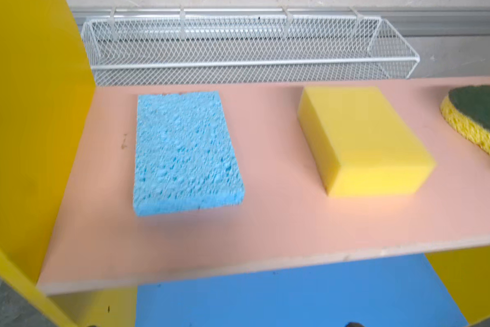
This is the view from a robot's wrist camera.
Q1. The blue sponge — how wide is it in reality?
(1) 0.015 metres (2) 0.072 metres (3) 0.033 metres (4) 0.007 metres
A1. 2

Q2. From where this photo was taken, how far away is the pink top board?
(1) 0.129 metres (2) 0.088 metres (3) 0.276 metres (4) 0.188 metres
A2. 4

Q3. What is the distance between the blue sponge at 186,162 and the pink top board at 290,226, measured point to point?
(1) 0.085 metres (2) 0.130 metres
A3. 1

